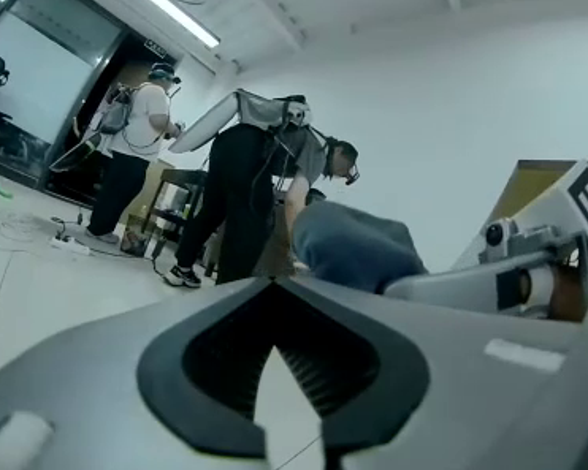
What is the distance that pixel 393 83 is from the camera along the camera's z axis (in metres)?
1.665

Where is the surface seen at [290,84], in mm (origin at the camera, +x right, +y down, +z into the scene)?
(-1, -1664, 2314)

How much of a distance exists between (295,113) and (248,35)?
8.153 feet

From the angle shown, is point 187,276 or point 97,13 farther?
point 97,13

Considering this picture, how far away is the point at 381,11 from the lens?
1.728m

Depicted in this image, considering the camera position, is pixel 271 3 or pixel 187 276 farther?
pixel 271 3

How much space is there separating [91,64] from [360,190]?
3.517 m

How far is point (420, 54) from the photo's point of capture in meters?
1.546

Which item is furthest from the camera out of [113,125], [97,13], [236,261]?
[97,13]

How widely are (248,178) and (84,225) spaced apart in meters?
1.623

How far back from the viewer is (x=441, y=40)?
4.751 ft

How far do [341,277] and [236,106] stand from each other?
1062 mm

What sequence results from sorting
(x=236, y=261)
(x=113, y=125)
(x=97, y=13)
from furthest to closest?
(x=97, y=13) → (x=113, y=125) → (x=236, y=261)

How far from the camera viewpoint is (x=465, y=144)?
53.20 inches

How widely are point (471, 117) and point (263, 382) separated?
6.101 ft

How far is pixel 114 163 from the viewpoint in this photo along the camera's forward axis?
4.537ft

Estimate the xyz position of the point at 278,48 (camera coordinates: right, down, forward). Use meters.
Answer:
(-0.154, -2.433, 2.505)

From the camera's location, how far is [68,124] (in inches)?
75.39

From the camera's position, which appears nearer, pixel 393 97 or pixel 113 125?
pixel 113 125

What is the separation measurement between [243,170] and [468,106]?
1600 millimetres

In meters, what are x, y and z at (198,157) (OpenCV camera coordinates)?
(-1.259, -0.990, 2.878)

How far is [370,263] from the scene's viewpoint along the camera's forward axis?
139 millimetres

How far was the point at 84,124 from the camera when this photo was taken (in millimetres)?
2053
